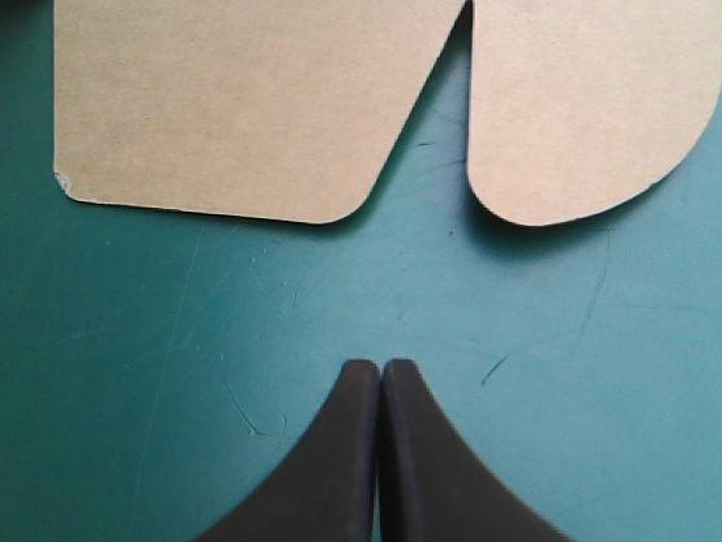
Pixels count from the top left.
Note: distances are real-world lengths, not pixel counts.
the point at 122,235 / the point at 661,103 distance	19.9 centimeters
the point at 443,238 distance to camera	22.5 centimeters
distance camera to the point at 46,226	23.9 centimeters
